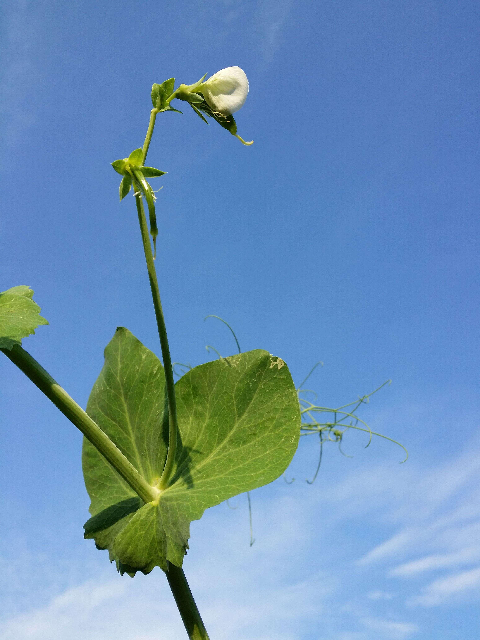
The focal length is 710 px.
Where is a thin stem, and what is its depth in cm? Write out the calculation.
Position in the image: (161, 324)
Opposite edges: (150, 111), (166, 485)
Span in the image = √((166 - 150)² + (485 - 111)²) = 374 px
True span ≈ 11.7 cm
Distance = focal length · true span / span in the image = 710 · 11.7 / 374 = 22.2 cm
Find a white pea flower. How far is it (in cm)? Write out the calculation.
Position in the image: (226, 90)
Opposite edges: (210, 108), (243, 71)
Span in the image = √((243 - 210)² + (108 - 71)²) = 50 px
True span ≈ 1.6 cm
Distance = focal length · true span / span in the image = 710 · 1.6 / 50 = 22.7 cm
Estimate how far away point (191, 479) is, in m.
0.25
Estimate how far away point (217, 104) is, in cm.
23.1
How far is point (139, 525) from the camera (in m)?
0.24
